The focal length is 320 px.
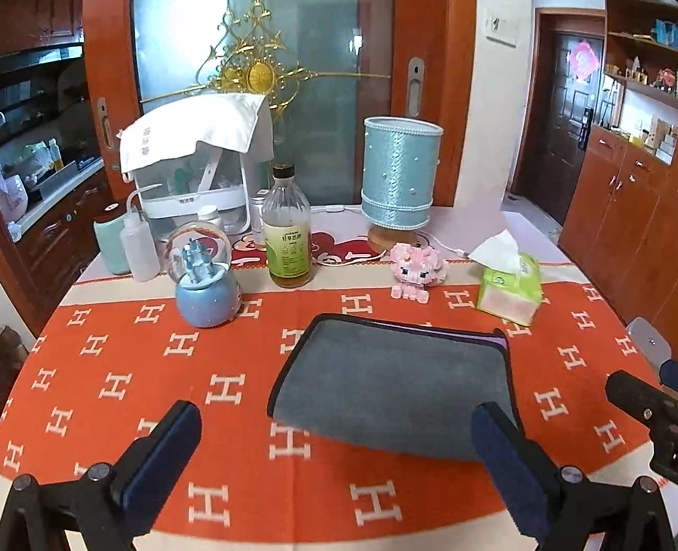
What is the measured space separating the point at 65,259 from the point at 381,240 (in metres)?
1.558

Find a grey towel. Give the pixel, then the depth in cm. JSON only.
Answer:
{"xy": [387, 382], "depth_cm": 36.9}

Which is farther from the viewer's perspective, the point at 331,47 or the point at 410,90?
the point at 410,90

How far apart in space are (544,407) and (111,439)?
566 mm

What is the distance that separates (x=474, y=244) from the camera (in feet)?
2.178

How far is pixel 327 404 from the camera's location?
334mm

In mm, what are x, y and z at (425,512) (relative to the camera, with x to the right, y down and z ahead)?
(89, 232, 248)

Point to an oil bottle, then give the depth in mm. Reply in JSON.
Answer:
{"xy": [288, 231], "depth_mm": 458}

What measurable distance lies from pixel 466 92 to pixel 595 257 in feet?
5.797

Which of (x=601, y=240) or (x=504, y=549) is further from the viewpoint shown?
(x=601, y=240)

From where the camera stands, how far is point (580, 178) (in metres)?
1.719

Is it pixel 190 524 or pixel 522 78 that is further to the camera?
pixel 522 78

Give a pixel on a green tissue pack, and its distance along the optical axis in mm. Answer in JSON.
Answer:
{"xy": [510, 283], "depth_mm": 449}

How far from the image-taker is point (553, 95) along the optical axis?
2286 mm

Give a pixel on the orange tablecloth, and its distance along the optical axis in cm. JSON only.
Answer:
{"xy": [126, 377], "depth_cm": 36.6}

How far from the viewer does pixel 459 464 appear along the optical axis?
0.949ft

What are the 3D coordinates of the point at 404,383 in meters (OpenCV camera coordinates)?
(0.080, 0.130, 0.368)

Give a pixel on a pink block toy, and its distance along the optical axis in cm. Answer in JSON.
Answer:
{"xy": [416, 270], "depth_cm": 48.2}

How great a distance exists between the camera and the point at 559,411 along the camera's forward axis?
1.090ft

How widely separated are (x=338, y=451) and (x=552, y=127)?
3.463m

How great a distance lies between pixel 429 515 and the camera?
0.245 m

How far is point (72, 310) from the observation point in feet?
1.544

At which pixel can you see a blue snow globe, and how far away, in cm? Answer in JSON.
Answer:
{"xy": [207, 283], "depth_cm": 41.5}
